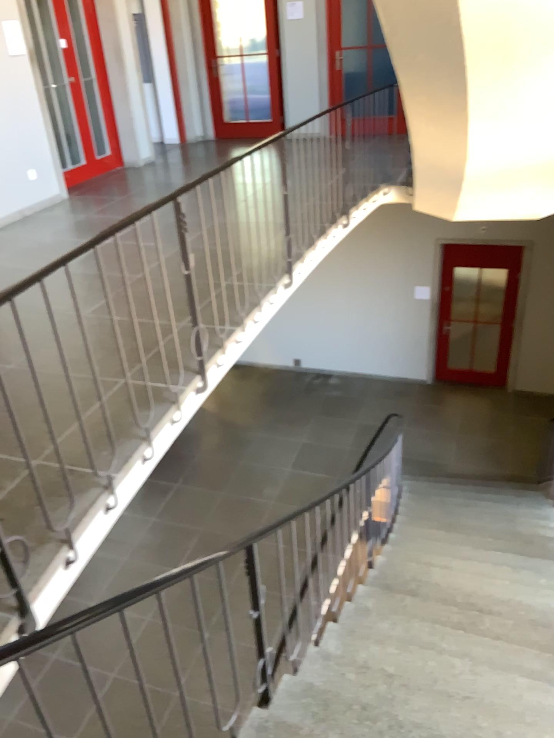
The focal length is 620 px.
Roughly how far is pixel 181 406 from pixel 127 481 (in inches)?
23.8

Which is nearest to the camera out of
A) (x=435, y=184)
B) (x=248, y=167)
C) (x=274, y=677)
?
(x=274, y=677)

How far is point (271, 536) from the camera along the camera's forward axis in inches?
99.7

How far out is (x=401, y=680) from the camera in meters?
2.87

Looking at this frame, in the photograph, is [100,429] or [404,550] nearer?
[100,429]

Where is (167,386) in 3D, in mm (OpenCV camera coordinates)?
(-544, 127, 3113)

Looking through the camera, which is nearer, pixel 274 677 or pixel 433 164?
pixel 274 677

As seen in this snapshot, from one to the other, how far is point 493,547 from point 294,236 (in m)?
2.92

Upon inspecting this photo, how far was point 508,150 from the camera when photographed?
3746 millimetres

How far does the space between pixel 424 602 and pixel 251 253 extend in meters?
2.38

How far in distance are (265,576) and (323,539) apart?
601 mm

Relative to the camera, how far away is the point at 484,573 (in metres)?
4.39

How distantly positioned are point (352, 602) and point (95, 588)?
6.34 feet

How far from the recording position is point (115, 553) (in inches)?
93.0

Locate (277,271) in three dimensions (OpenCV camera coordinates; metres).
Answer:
(0.01, -0.60, 4.12)

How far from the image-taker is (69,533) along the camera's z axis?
217 centimetres

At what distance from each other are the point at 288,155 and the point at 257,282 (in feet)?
2.86

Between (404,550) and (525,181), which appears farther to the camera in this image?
(404,550)

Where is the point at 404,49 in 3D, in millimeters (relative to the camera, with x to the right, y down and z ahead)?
(580, -1413, 2807)

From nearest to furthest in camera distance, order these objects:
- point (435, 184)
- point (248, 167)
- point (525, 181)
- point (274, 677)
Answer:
point (274, 677), point (248, 167), point (525, 181), point (435, 184)

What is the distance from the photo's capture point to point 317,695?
2695 millimetres

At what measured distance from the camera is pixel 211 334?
11.8 feet

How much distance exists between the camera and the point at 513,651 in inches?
131
